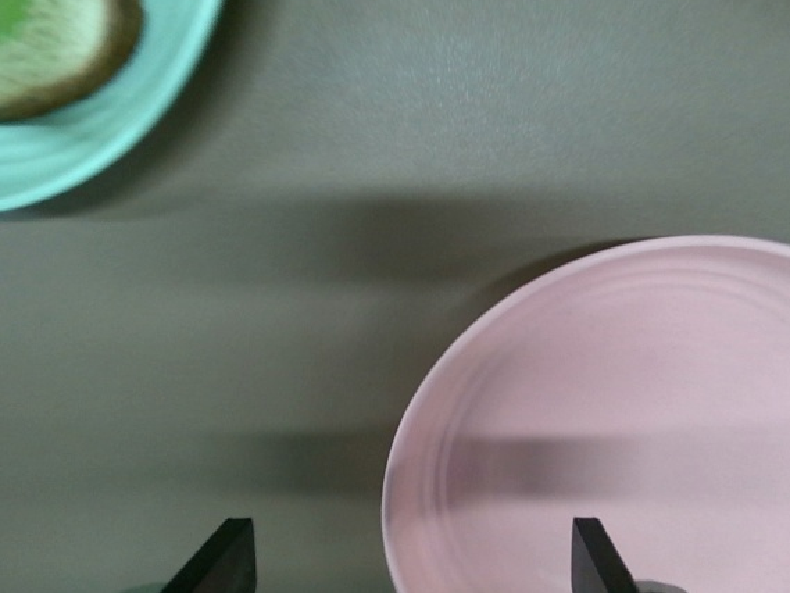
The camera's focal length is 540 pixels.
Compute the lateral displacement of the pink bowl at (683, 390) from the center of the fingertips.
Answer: Right: 9 cm.
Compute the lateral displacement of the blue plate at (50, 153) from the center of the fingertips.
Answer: Left: 11 cm.
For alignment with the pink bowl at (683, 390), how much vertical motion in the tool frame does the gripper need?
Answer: Up: 4 cm.
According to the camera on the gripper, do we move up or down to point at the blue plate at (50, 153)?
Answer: Up.
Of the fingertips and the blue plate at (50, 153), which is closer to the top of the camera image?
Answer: The blue plate at (50, 153).
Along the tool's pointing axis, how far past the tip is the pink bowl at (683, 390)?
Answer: 3 cm.
